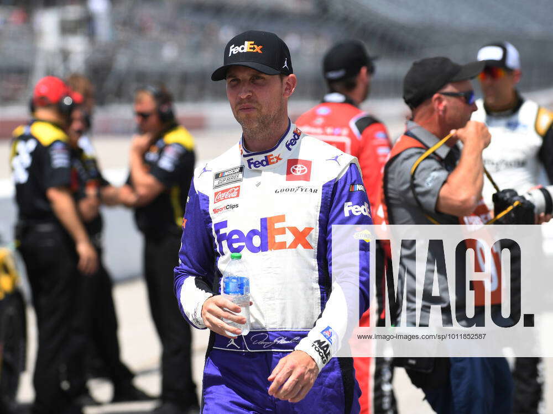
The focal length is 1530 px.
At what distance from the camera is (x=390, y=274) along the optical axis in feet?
19.5

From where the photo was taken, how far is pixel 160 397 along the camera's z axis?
10078 millimetres

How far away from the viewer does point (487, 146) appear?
593cm

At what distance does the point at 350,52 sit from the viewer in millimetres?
8508

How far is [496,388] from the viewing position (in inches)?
251

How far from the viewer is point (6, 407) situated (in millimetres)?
9711

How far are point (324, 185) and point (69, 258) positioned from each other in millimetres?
5207

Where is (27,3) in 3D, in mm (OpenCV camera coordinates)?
(-10210, -8370, 62812)

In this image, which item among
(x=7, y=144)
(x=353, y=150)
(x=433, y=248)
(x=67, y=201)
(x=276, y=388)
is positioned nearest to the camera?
(x=276, y=388)

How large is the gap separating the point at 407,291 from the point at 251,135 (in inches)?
58.3

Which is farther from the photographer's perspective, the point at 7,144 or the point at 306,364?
the point at 7,144

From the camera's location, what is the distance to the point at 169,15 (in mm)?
60094

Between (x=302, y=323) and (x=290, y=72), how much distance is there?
82 cm

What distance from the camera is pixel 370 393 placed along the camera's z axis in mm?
7727

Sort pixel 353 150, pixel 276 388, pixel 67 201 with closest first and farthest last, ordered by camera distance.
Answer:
pixel 276 388 < pixel 353 150 < pixel 67 201

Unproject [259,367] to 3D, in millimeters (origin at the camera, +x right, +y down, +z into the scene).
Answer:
(-55, 503, 4785)

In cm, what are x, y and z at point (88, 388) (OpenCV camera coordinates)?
(-135, 131, 1100)

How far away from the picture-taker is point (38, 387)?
376 inches

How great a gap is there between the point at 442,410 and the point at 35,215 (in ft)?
14.0

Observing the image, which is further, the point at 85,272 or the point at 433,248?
the point at 85,272

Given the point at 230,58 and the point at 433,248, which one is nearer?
the point at 230,58

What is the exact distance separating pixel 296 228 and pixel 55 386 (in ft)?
16.9

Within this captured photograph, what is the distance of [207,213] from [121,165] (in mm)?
32296
